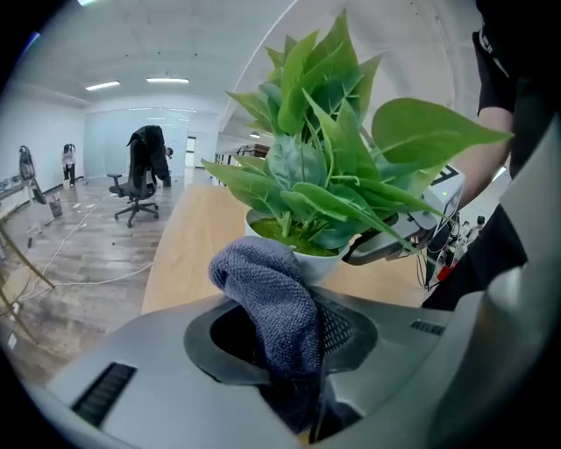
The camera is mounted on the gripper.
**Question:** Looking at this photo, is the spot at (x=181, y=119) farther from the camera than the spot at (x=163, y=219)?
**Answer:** Yes

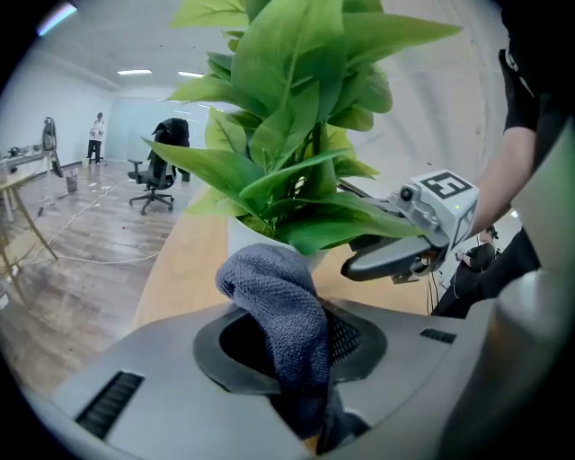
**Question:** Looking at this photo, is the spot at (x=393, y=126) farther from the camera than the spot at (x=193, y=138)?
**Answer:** No

